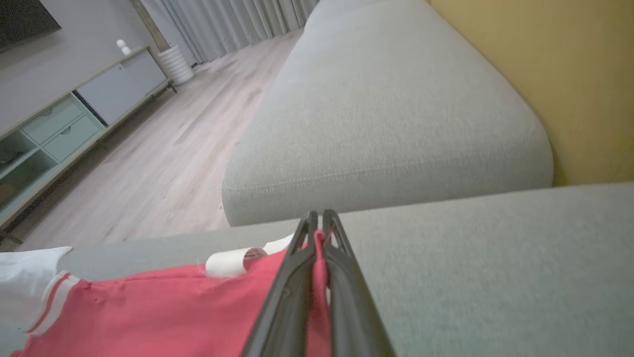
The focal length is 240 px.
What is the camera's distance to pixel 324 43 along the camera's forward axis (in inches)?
30.06

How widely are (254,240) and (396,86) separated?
1.206ft

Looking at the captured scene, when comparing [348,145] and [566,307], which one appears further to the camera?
[348,145]

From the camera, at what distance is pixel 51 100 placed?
152.1cm

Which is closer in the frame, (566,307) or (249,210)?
(566,307)

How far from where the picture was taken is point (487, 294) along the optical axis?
17.4 cm

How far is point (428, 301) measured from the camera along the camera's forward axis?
0.18 meters

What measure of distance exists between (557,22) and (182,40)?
3975 millimetres

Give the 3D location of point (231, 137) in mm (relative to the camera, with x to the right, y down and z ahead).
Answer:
(-495, -345, 1392)

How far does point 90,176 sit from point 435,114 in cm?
225.6

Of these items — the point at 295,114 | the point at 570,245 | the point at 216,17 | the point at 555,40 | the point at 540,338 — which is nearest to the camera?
the point at 540,338

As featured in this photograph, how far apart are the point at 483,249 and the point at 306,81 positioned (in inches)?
20.89

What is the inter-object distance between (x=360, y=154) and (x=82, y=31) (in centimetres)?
301.5

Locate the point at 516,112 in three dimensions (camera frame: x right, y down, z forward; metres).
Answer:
(0.287, -0.123, 0.343)

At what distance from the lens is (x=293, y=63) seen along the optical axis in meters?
0.76

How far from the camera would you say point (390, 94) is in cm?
43.4

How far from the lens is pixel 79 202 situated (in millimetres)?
1459

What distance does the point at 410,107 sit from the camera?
394 millimetres

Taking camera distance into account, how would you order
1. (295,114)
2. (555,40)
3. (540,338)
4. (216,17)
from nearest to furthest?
(540,338)
(555,40)
(295,114)
(216,17)

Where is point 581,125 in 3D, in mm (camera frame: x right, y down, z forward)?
(338, -92, 295)

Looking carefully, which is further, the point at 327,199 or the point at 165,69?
the point at 165,69

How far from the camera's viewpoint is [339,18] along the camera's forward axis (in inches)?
38.17

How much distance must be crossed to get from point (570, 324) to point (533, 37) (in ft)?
1.40
